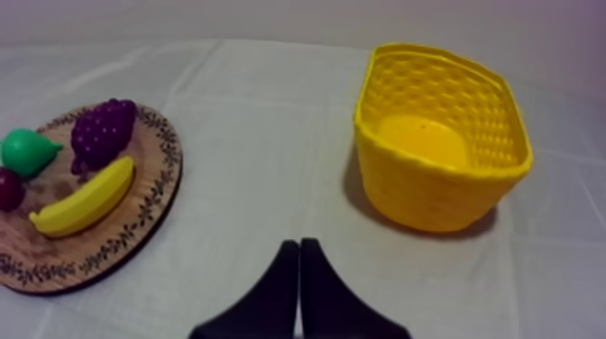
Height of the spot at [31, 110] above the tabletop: 0 cm
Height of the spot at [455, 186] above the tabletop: 9 cm
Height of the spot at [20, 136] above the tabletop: 5 cm
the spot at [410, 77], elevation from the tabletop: 6 cm
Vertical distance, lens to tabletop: 29 cm
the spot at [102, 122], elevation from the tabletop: 5 cm
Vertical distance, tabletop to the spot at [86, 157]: 3 cm
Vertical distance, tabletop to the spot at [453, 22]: 8 cm
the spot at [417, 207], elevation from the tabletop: 4 cm
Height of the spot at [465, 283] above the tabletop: 0 cm
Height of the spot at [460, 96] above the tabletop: 6 cm
